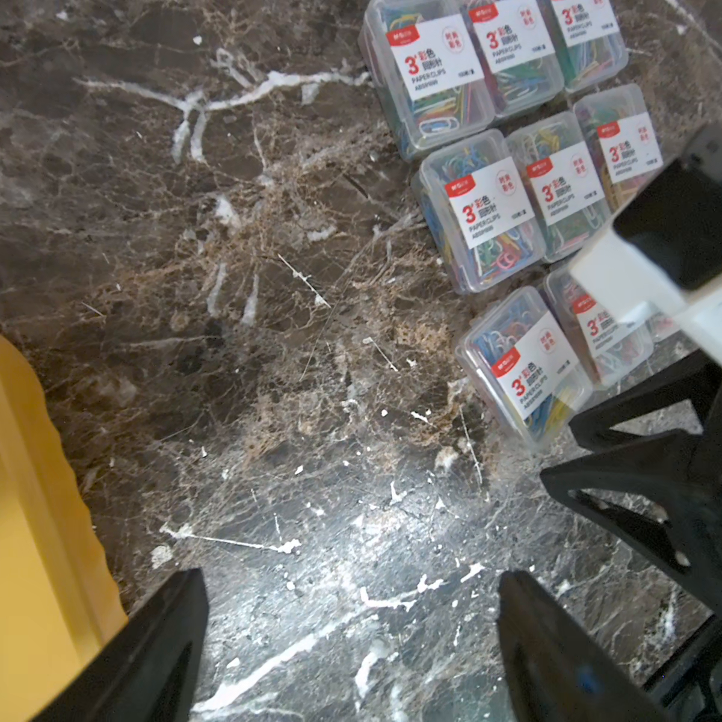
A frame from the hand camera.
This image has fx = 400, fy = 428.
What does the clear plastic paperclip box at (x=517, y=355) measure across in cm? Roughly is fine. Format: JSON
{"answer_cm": 6}

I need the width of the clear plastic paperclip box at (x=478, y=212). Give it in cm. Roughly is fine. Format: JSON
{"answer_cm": 5}

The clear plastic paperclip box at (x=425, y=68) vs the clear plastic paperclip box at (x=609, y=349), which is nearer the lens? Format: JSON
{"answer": "clear plastic paperclip box at (x=425, y=68)"}

